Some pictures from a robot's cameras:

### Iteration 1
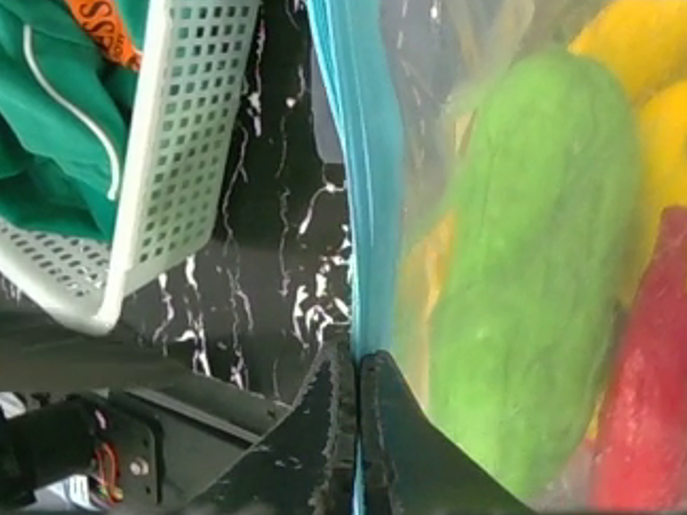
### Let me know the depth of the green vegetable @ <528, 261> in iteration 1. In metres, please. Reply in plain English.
The z-distance from the camera to the green vegetable @ <528, 261> in iteration 1 is 0.196 meters.

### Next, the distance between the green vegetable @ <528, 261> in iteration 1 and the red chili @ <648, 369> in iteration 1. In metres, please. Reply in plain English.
The distance of the green vegetable @ <528, 261> in iteration 1 from the red chili @ <648, 369> in iteration 1 is about 0.045 meters.


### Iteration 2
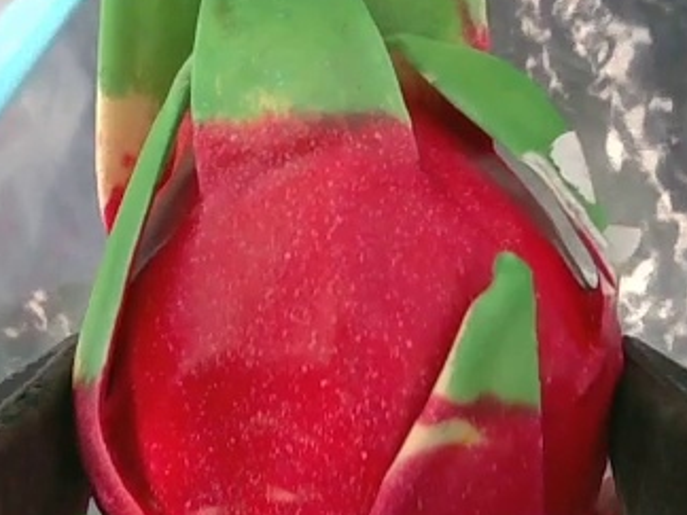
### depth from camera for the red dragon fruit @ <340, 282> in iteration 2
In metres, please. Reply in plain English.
Measured from the camera, the red dragon fruit @ <340, 282> in iteration 2 is 0.120 meters away.

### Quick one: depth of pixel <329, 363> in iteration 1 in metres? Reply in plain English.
Pixel <329, 363> in iteration 1 lies at roughly 0.128 meters from the camera.

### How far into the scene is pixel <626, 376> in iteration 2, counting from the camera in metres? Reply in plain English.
The picture puts pixel <626, 376> in iteration 2 at a depth of 0.137 meters.

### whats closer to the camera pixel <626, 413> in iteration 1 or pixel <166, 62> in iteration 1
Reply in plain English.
Comparing how far pixel <626, 413> in iteration 1 and pixel <166, 62> in iteration 1 are from the camera, the nearer is pixel <626, 413> in iteration 1.

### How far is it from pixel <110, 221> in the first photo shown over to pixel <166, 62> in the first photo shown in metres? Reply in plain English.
The direct distance between pixel <110, 221> in the first photo shown and pixel <166, 62> in the first photo shown works out to 0.149 meters.

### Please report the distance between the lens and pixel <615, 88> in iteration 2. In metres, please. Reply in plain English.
Measured from the camera, pixel <615, 88> in iteration 2 is 0.298 meters away.

